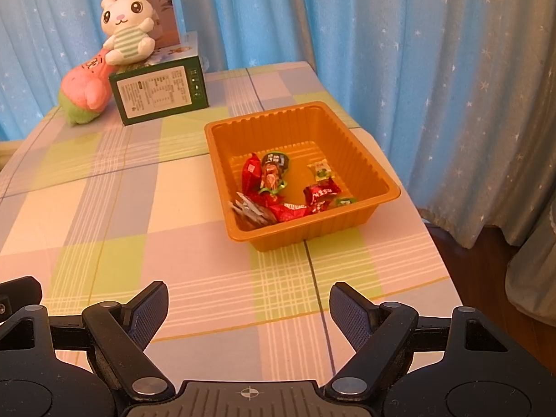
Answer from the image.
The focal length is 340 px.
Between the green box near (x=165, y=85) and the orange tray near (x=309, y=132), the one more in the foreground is the orange tray.
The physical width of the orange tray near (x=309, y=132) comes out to 0.212 m.
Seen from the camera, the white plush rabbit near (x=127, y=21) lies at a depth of 0.616 m.
